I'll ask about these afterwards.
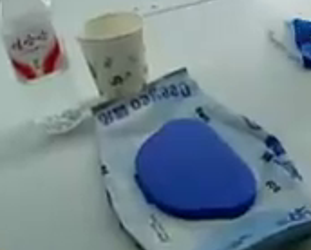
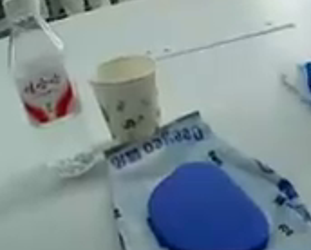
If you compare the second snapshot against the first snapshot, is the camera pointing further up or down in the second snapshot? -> up
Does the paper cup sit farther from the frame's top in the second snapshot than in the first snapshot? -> yes
